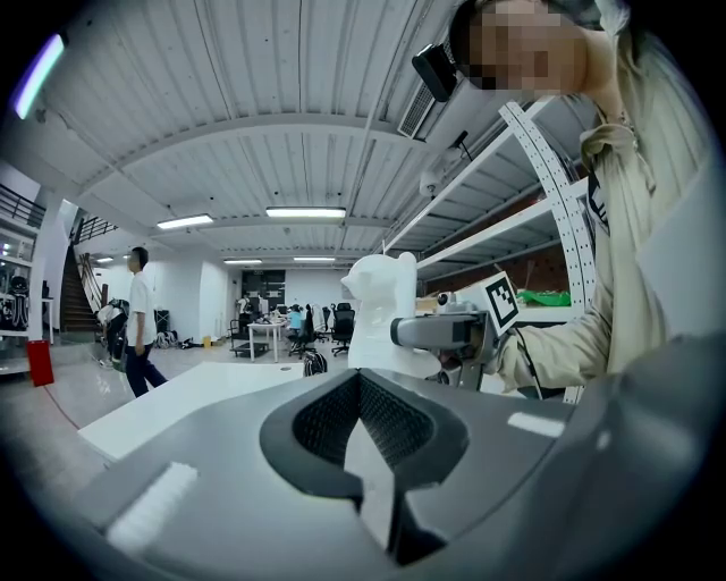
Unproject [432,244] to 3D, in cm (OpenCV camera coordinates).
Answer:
(95.8, -59.6, 220.1)

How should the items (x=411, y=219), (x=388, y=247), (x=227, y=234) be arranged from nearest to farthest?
(x=388, y=247) < (x=411, y=219) < (x=227, y=234)

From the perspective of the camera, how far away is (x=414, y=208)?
253.7 cm

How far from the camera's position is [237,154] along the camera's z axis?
147.5 centimetres

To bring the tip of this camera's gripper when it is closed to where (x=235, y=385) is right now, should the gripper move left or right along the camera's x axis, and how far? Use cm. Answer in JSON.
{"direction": "left", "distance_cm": 54.7}

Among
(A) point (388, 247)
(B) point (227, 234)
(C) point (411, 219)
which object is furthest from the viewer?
(B) point (227, 234)

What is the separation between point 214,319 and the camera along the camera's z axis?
4.048 m

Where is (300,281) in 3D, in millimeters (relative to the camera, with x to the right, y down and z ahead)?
(-1875, -185, 4969)

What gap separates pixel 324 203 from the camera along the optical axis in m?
2.820

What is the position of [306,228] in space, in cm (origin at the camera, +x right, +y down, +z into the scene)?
(-128.0, -137.3, 372.5)

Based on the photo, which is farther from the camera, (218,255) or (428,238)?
(218,255)

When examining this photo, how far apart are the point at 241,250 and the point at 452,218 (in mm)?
5467

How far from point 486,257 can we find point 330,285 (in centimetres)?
434.8

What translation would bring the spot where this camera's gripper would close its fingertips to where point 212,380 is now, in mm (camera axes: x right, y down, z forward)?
(-667, 355, 446)

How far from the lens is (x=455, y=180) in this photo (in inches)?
38.15

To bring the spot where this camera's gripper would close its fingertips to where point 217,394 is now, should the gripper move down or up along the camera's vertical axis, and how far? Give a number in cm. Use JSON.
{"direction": "down", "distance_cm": 34.8}

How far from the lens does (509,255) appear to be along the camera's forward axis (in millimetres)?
1170

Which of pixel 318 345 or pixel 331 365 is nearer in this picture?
pixel 331 365

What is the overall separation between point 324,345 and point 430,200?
4.020 meters

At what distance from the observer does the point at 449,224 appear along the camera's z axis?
5.151ft

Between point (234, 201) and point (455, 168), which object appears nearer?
point (455, 168)

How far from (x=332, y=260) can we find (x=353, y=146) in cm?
354.2

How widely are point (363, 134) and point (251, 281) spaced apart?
5008 millimetres

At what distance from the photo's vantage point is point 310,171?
6.645 ft

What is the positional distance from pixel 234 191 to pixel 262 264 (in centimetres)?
298.2

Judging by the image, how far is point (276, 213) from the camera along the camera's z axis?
7.447 feet

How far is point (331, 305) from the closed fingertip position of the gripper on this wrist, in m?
5.012
